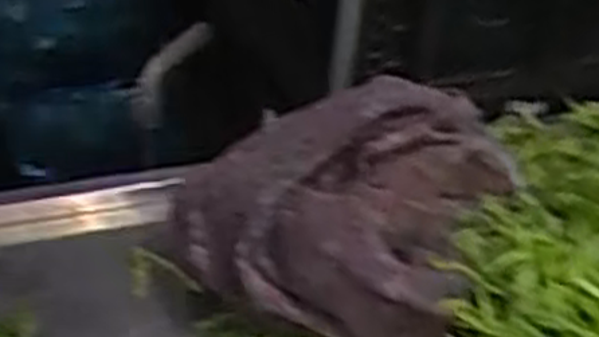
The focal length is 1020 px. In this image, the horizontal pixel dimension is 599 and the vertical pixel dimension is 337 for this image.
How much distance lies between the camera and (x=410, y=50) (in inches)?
35.94

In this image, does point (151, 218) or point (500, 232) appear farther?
point (151, 218)

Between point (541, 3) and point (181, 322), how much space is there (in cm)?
48.3

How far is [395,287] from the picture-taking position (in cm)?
68.7

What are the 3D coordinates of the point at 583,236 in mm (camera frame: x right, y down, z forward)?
(214, 52, 767)

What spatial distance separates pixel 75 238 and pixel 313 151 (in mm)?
245

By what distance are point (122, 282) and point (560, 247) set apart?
0.330m

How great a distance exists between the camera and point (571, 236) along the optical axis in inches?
30.09

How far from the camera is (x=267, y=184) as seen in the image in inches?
27.03

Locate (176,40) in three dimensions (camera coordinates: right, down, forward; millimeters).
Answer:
(-145, -150, 1204)

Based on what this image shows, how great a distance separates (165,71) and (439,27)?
1.296 feet

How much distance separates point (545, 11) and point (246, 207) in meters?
0.446

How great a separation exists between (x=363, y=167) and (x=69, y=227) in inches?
10.72

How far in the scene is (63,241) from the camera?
32.59 inches

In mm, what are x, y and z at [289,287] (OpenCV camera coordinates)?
(-7, 81, 687)

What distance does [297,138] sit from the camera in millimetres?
722

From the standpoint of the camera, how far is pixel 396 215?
72.2 cm

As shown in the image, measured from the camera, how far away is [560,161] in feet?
3.203

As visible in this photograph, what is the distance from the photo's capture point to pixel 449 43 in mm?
944

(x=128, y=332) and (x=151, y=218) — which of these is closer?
(x=128, y=332)
